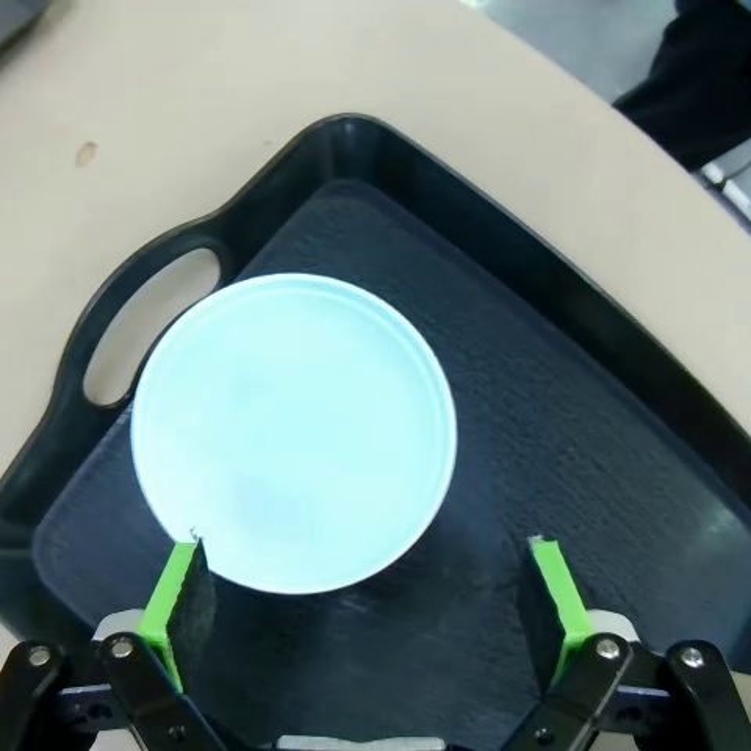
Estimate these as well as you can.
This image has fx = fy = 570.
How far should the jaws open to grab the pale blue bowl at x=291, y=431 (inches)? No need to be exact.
4 in.
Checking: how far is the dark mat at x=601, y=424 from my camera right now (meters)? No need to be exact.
0.27 m.
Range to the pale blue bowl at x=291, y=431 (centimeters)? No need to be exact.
19 cm.
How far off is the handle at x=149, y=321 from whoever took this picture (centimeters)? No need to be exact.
25 cm.
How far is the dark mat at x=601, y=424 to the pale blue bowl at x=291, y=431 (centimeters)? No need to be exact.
16 cm.
